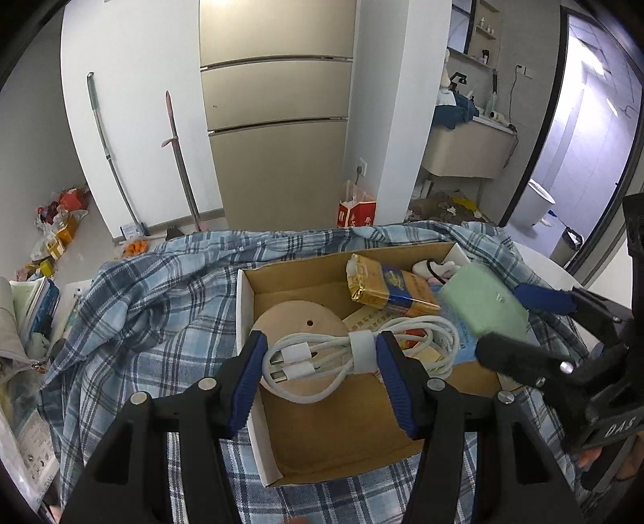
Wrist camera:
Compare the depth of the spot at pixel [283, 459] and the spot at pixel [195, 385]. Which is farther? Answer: the spot at pixel [283, 459]
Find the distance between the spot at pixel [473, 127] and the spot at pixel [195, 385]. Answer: about 154.5 cm
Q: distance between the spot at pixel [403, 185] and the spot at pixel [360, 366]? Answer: about 134.1 cm
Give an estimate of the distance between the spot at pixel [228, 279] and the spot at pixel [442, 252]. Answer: about 24.7 cm
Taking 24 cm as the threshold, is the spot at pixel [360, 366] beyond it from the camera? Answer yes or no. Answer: no
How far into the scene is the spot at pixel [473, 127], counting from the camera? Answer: about 101.4 cm
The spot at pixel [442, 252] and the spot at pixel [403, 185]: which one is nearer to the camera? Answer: the spot at pixel [442, 252]
